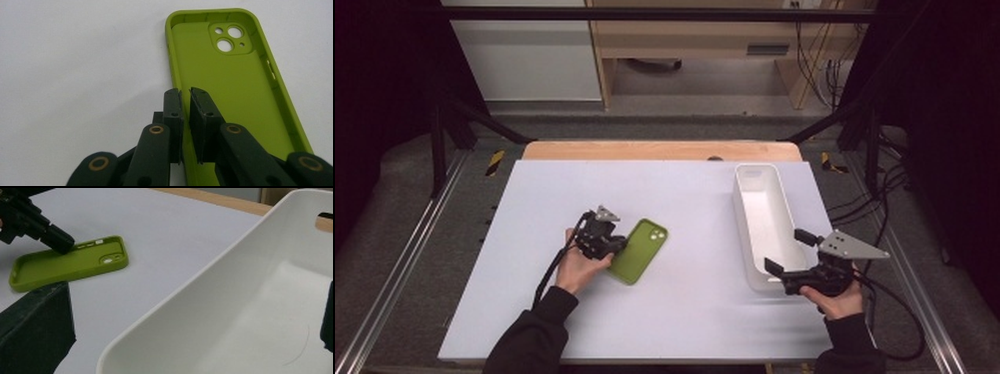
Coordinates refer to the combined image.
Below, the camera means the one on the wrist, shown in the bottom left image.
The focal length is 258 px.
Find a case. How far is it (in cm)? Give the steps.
Location: (70, 265)
Edges: (10, 276), (125, 249)
Size in pixels = sqrt((125 - 10)**2 + (276 - 249)**2) = 118 px
True size ~ 15.2 cm
Depth = focal length * true size / size in pixels = 258 * 15.2 / 118 = 33.2 cm
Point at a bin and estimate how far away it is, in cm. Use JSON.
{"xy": [278, 308], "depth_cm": 26.0}
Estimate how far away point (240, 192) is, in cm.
156.3
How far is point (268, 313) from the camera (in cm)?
25.6
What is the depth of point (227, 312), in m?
0.229
